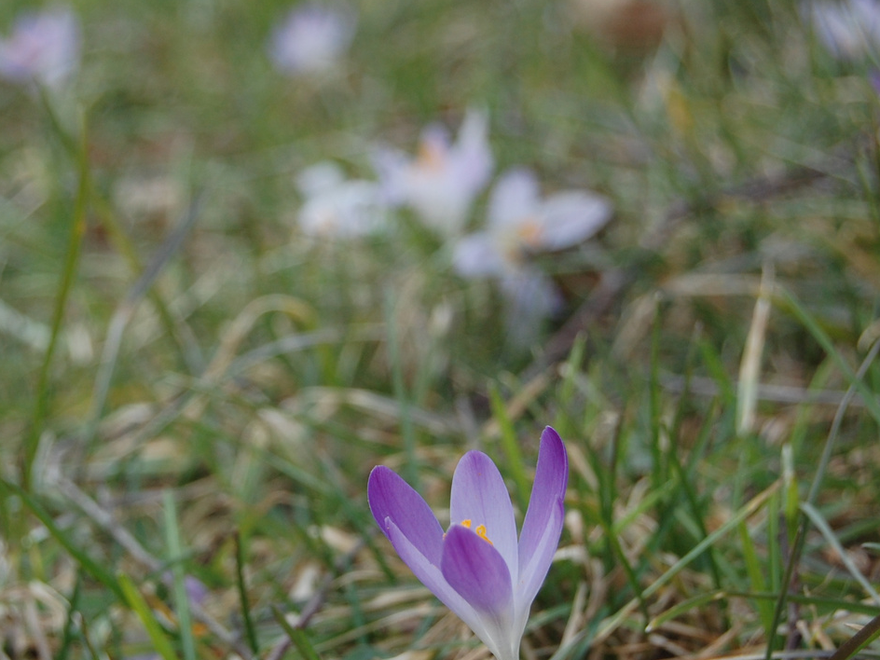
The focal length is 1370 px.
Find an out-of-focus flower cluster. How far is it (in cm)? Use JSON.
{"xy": [452, 210], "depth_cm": 50.5}
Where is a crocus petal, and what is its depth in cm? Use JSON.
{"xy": [542, 518], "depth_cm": 25.6}
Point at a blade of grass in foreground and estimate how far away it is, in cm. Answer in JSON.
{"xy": [872, 632], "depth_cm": 27.0}
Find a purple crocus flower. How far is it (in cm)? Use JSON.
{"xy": [486, 564], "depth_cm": 24.8}
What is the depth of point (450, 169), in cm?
50.7
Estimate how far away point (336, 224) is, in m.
0.540
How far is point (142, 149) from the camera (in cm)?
72.2
